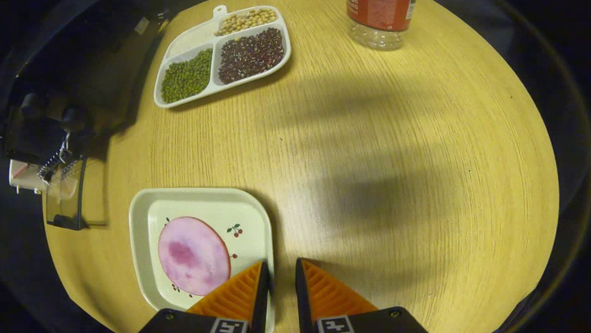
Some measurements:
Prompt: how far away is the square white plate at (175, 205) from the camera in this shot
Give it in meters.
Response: 0.159 m

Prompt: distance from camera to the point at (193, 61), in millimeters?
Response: 180 mm

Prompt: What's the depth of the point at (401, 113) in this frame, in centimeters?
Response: 14.3 cm

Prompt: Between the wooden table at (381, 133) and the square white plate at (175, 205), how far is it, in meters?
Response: 0.184 m

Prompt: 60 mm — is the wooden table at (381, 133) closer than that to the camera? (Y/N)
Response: N

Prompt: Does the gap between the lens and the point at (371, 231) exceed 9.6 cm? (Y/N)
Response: Y

